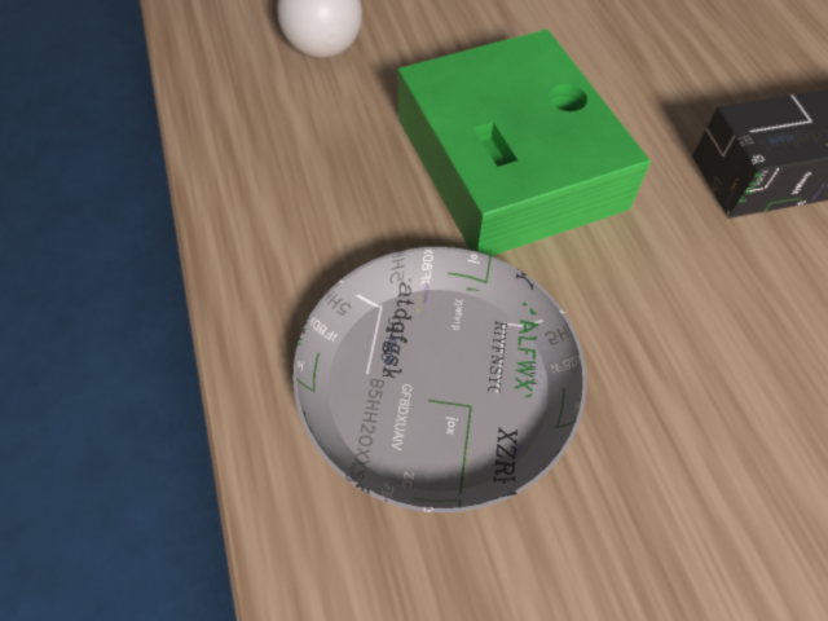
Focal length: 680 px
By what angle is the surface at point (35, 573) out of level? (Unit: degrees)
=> 0
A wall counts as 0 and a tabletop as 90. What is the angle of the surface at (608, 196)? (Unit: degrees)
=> 0
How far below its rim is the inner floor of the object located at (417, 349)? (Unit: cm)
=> 1.5
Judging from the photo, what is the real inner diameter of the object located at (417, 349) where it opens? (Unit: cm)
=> 10.6
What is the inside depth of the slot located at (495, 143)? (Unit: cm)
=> 1.0
